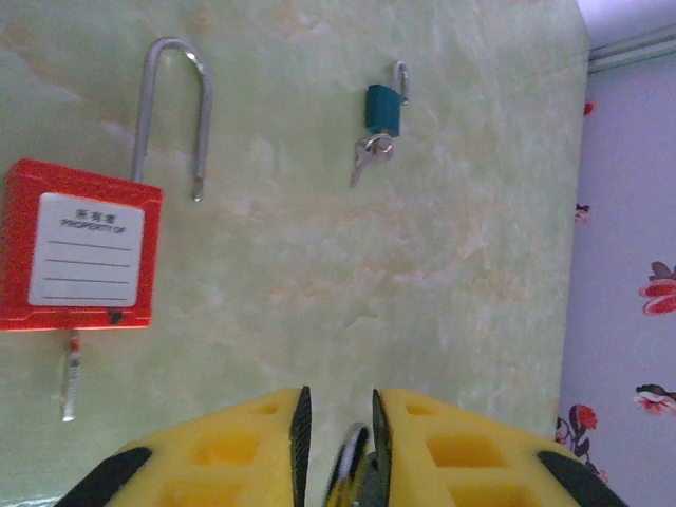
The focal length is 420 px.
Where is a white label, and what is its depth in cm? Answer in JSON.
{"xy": [88, 242], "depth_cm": 11.8}
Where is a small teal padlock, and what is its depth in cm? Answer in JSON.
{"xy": [383, 99], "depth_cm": 23.6}
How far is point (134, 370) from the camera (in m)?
0.147
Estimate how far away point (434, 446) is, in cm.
6.7
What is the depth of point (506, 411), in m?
0.402
